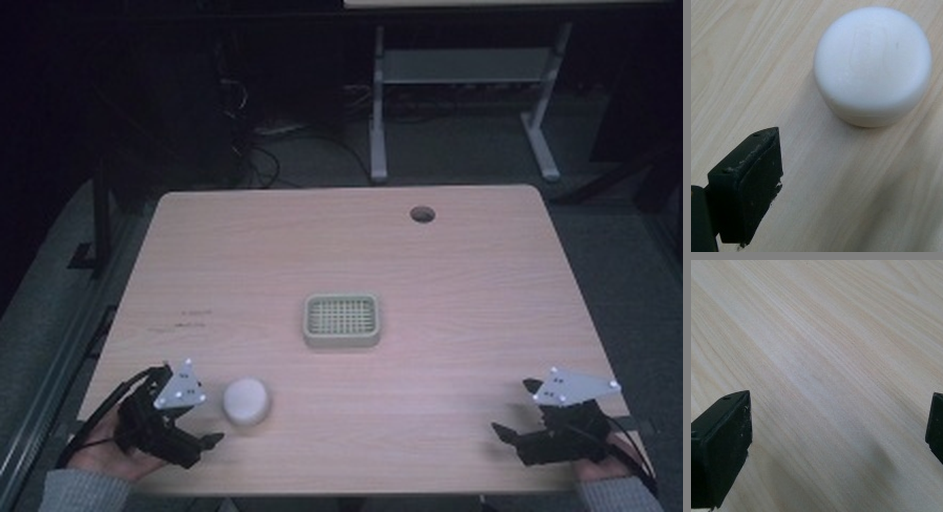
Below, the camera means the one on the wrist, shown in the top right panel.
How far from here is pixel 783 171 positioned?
0.151m

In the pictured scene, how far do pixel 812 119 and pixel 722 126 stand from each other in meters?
0.066

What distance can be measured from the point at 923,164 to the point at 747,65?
0.469 feet

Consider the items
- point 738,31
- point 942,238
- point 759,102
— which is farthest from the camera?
point 738,31

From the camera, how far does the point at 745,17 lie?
0.630ft

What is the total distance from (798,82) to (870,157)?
7.2cm

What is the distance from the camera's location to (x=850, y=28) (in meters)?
0.122

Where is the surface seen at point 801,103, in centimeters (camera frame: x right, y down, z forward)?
(-1.0, -1.5, 15.9)

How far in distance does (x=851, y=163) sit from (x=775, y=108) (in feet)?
0.214

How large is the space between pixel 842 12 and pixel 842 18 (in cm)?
4.9

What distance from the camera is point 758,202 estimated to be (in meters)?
0.079

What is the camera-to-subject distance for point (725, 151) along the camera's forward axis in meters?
0.167

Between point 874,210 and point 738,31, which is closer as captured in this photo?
point 874,210

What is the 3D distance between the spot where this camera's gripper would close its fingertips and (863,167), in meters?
0.031

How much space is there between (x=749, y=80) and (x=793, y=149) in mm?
64

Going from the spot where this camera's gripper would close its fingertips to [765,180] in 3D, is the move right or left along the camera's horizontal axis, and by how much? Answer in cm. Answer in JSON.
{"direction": "left", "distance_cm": 4.3}

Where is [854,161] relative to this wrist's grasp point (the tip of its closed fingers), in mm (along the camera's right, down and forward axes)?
(-2, 14, 28)

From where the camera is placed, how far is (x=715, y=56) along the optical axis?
0.190 meters

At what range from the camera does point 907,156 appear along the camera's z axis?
130mm

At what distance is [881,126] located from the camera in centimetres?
13.9

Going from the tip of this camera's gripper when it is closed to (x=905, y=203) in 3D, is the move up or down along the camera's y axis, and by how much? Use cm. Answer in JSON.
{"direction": "down", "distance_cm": 3.7}

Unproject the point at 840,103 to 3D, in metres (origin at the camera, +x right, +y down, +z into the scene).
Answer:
(0.012, -0.011, 0.115)

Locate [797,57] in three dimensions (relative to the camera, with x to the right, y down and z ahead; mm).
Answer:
(-13, -50, 169)

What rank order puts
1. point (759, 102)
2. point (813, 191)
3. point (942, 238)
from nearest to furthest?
1. point (942, 238)
2. point (813, 191)
3. point (759, 102)

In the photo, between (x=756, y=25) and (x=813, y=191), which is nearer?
(x=813, y=191)

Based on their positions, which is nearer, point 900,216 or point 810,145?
point 900,216

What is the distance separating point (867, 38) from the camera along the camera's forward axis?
0.385 feet
